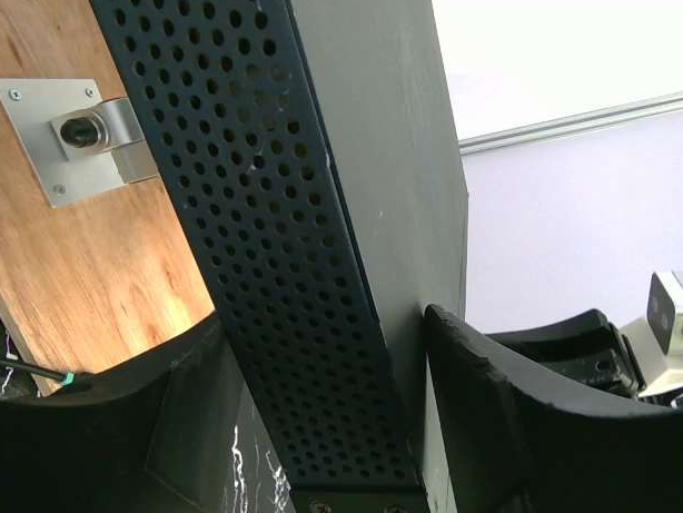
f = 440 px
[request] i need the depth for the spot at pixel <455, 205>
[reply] 0.340 metres.
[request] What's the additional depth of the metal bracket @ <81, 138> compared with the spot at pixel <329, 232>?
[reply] 0.247 metres.
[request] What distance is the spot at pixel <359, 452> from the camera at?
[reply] 0.117 metres.
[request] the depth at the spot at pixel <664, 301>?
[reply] 0.261 metres.
